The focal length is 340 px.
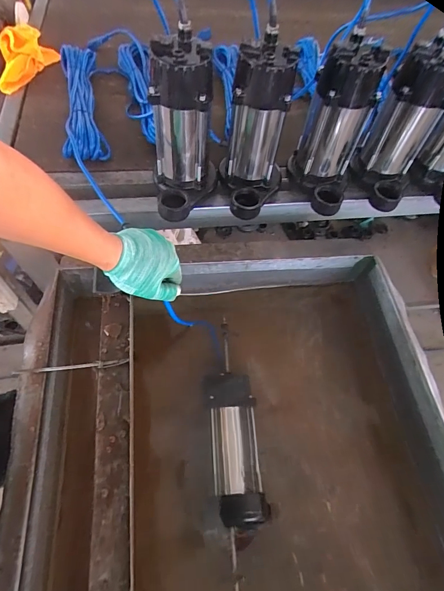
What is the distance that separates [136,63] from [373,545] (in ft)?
3.440

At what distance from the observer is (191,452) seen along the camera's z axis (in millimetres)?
570

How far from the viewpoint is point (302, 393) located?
59.1 cm

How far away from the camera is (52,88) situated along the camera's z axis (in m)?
0.720

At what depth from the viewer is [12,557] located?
0.363 meters

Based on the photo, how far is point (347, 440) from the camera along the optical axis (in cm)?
58.1

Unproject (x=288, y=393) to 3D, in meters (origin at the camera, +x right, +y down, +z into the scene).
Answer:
(0.116, 0.172, 0.591)

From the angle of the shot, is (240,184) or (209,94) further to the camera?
(240,184)

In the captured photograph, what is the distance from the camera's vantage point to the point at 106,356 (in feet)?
1.558

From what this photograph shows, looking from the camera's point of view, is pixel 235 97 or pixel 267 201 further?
pixel 267 201

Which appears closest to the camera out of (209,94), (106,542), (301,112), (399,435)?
(106,542)

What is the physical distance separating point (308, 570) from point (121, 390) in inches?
16.20

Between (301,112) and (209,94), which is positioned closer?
(209,94)

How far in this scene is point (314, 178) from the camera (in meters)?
0.639

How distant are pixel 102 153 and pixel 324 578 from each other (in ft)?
2.689

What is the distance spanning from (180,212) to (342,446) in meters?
0.488

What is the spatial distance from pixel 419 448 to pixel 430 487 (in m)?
0.056

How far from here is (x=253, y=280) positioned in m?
0.636

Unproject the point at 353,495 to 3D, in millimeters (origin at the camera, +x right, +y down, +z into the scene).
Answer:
(216, 329, 557)

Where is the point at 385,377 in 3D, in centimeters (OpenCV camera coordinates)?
(28.2, 14.1, 58.3)

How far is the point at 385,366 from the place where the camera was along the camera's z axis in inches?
22.93

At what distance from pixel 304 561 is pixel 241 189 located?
0.628m

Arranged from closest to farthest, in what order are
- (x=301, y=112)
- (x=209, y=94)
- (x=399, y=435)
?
(x=209, y=94), (x=399, y=435), (x=301, y=112)
